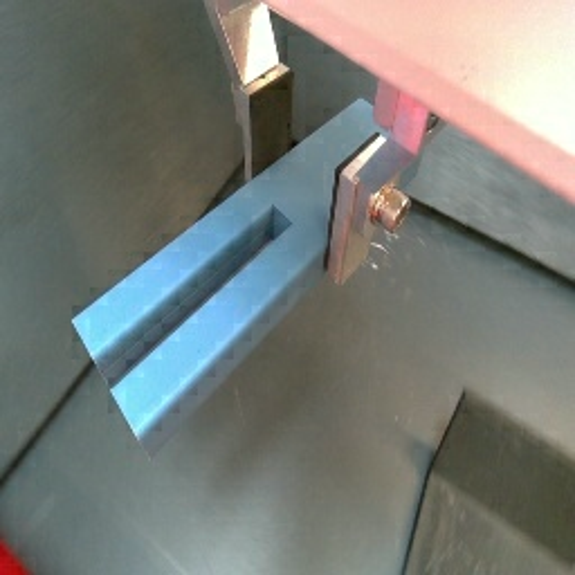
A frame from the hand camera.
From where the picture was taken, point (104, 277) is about 23.4 centimeters away.
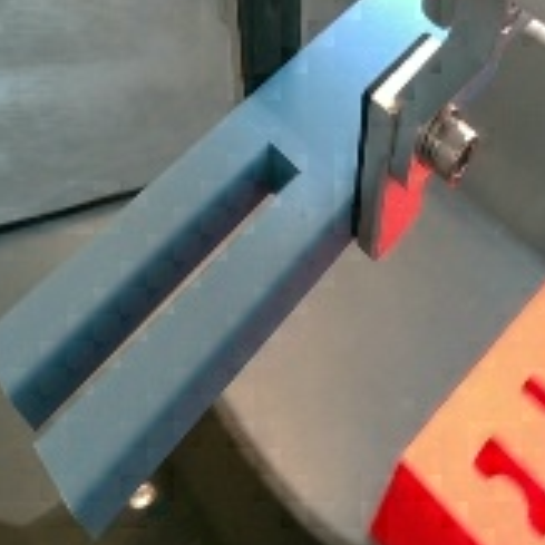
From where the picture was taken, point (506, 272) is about 50.2 centimeters away.
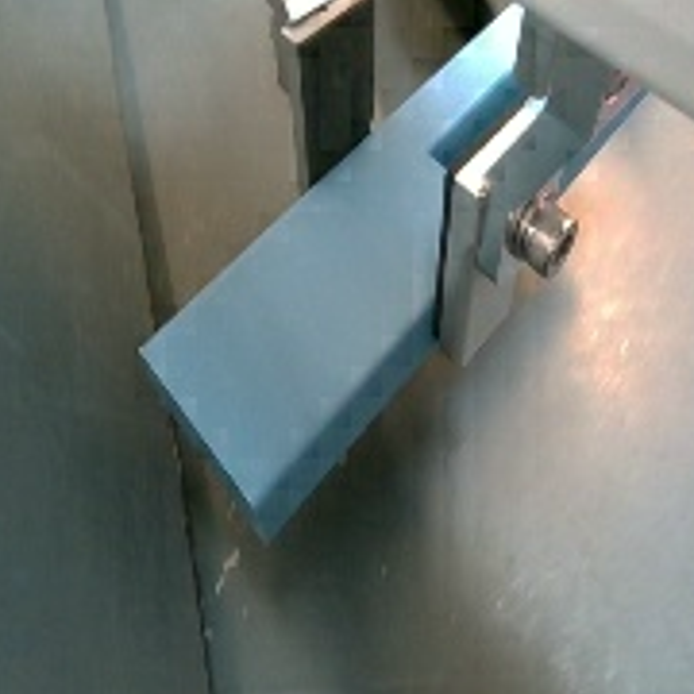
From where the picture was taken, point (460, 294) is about 12.9 centimeters away.
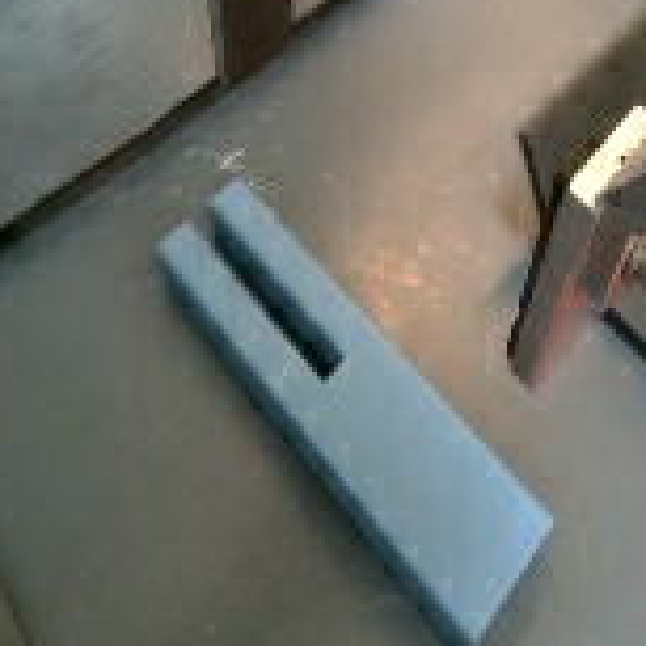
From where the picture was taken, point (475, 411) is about 23.2 centimeters away.
